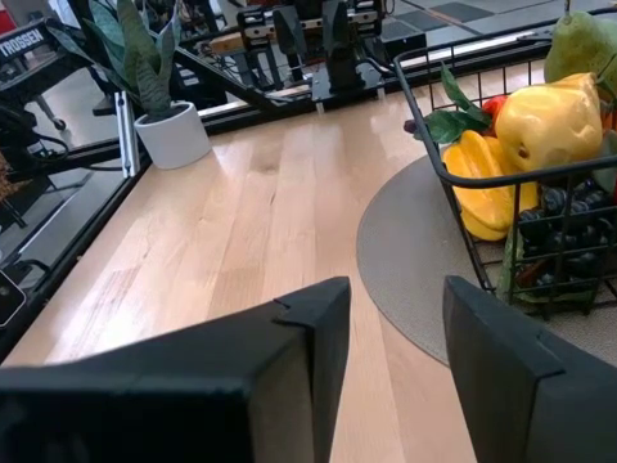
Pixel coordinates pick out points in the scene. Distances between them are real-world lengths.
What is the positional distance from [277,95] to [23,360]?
0.572 meters

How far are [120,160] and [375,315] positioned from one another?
62.9cm

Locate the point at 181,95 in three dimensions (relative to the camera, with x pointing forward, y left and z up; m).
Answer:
(0.741, 0.219, 0.237)

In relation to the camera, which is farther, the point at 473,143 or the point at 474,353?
the point at 473,143

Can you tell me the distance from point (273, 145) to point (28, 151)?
1.518ft

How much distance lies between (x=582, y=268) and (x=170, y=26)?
0.632 m

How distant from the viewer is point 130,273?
44.4cm

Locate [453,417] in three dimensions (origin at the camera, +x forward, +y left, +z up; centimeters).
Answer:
(22.5, -8.2, -10.5)

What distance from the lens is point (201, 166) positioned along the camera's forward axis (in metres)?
0.641

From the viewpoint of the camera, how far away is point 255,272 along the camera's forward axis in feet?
1.254

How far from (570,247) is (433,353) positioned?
4.35 inches

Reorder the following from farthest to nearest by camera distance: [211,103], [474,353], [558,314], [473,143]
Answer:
[211,103] → [473,143] → [558,314] → [474,353]

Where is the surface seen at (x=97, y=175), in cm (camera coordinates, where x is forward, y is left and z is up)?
(73.1, 35.6, 9.5)

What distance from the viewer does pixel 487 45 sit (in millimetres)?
735

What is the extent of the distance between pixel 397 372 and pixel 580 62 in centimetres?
28.9

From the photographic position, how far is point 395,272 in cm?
33.3

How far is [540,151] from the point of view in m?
0.280

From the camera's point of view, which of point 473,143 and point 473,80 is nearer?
point 473,143

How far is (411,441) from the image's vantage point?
0.221 metres

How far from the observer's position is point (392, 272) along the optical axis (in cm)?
33.4

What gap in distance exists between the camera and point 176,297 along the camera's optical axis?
386 mm

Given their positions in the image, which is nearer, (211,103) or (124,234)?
(124,234)

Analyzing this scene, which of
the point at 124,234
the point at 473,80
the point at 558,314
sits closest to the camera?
the point at 558,314
